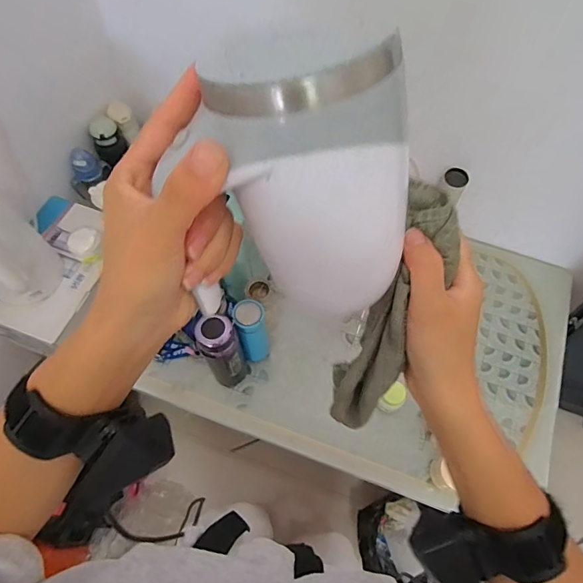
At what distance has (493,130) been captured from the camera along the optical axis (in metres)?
0.947

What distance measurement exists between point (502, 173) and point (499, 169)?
11 millimetres

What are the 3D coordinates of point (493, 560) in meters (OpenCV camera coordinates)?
(0.131, 0.175, 0.265)

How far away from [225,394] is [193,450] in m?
0.572

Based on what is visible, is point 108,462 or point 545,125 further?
point 108,462

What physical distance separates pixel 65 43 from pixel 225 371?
0.764m

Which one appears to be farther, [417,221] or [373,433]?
[373,433]

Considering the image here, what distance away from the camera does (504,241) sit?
42.52 inches

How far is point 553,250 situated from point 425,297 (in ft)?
3.194

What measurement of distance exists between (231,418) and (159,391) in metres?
0.176

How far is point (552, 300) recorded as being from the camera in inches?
42.49

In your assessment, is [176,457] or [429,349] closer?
[429,349]

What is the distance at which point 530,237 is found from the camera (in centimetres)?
104.9

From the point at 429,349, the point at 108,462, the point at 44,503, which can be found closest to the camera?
the point at 429,349

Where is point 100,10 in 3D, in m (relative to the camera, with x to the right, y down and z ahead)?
(-0.417, -0.614, 0.998)

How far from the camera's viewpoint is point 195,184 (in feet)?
0.596

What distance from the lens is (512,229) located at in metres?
1.057

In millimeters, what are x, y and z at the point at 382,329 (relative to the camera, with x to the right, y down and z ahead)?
(59, 25, 276)

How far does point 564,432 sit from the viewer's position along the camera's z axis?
142.9 cm

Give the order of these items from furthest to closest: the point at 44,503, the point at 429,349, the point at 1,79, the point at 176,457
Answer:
the point at 176,457 → the point at 1,79 → the point at 44,503 → the point at 429,349

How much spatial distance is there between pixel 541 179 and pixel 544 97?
0.174 meters

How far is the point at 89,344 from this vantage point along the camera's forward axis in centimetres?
22.8

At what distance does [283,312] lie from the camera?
1042mm
